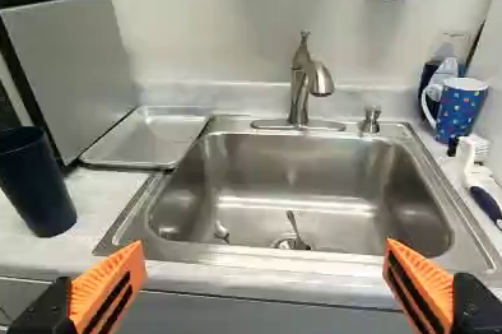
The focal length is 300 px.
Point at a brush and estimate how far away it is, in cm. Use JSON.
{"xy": [492, 203], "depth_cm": 48.8}
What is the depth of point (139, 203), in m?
0.544
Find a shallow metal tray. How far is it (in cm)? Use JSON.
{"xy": [145, 140], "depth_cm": 74.5}
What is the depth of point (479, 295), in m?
0.121
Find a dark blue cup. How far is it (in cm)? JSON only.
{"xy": [28, 184], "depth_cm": 41.7}
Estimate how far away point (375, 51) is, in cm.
76.4
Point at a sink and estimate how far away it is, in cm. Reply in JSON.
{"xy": [288, 195], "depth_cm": 81.9}
